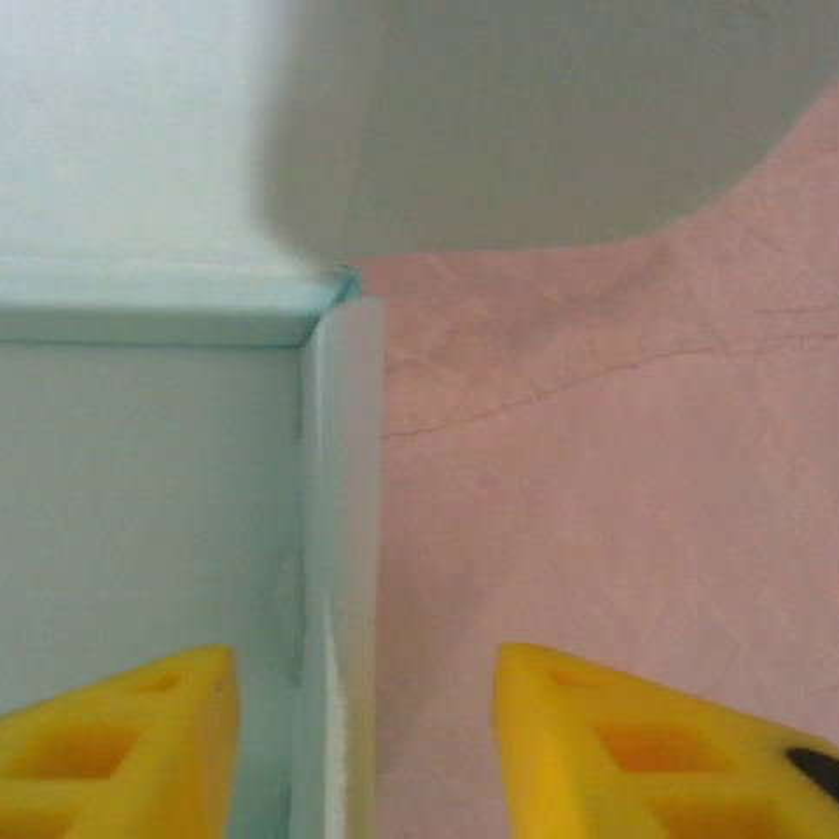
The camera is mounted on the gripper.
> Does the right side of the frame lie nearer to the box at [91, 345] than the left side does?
no
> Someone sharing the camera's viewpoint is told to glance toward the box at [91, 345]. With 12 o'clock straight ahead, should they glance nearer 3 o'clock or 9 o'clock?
9 o'clock
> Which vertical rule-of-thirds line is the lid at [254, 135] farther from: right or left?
right
